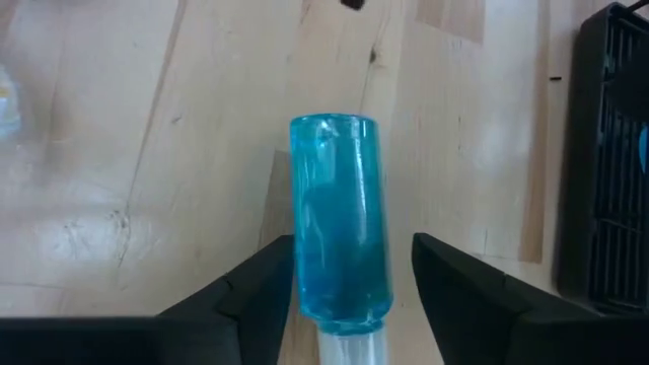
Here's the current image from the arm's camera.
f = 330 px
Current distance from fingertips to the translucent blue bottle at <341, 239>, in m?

0.017

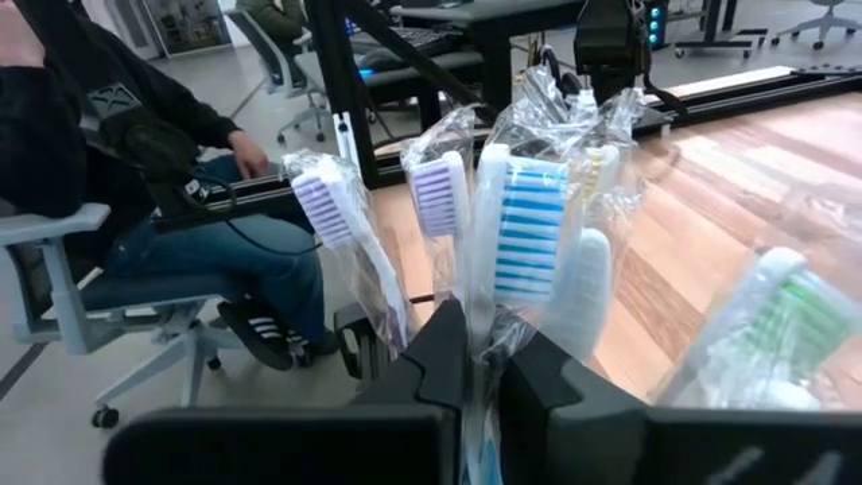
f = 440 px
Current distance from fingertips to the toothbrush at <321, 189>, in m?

0.061

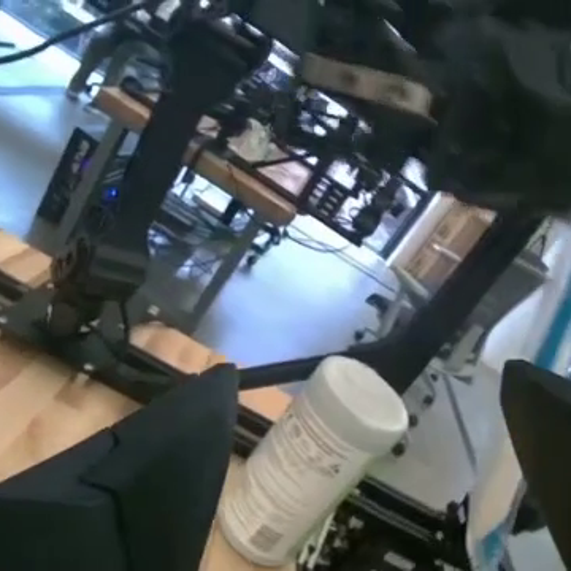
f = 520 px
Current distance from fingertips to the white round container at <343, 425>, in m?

0.376

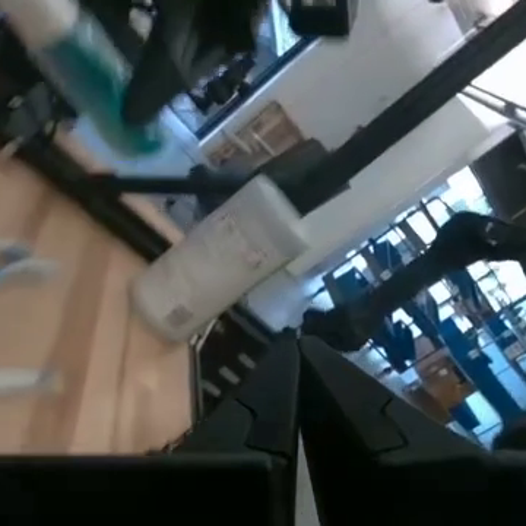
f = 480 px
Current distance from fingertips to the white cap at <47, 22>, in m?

0.145

